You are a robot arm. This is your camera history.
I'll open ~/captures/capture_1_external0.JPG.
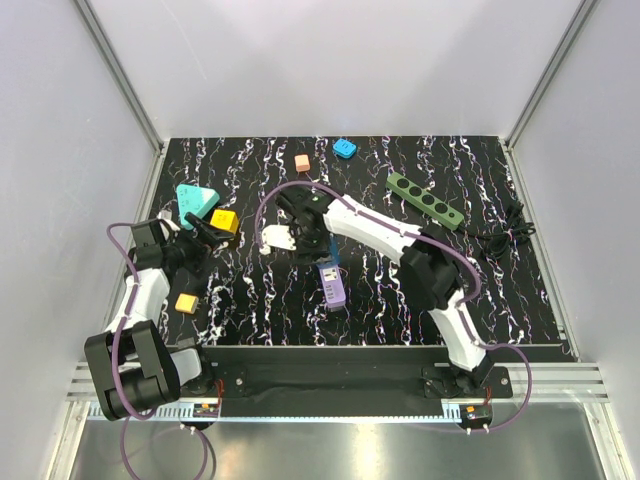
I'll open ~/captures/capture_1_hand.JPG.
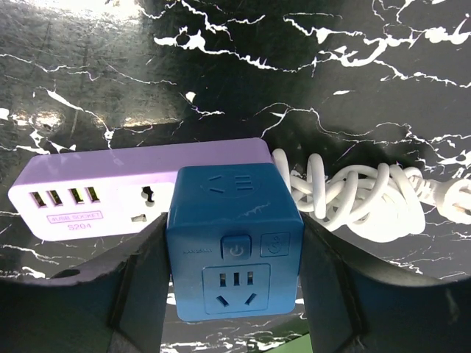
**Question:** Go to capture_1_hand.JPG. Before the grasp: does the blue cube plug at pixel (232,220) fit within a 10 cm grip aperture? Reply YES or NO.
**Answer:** YES

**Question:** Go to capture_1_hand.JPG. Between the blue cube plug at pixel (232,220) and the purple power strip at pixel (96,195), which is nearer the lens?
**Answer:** the blue cube plug

